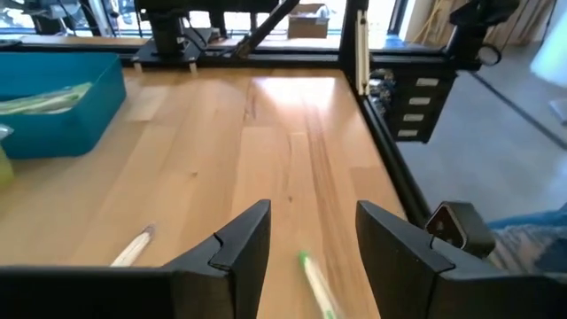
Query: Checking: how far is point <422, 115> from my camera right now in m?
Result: The camera's distance to point <422, 115> comes out to 0.657 m.
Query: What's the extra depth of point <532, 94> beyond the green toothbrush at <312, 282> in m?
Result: Subtracting the depth of the green toothbrush at <312, 282> from that of point <532, 94> gives 2.088 m.
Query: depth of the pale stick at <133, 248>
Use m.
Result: Measured from the camera, the pale stick at <133, 248> is 0.264 m away.
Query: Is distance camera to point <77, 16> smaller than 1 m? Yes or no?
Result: no
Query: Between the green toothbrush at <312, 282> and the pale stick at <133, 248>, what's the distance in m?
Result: The actual distance between the green toothbrush at <312, 282> and the pale stick at <133, 248> is close to 0.167 m.
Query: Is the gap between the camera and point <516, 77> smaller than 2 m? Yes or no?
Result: no
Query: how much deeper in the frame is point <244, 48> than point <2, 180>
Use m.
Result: Subtracting the depth of point <2, 180> from that of point <244, 48> gives 0.245 m.
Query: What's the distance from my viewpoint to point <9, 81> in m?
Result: Point <9, 81> has a depth from the camera of 0.461 m.
